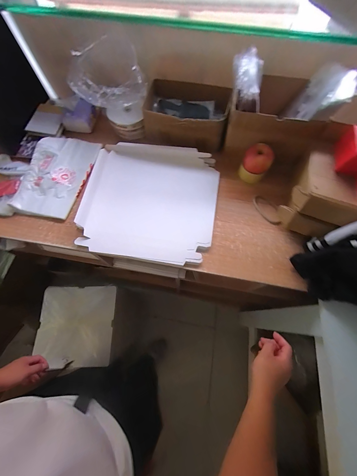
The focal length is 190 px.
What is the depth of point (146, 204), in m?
0.568
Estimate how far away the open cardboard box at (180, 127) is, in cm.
67.4
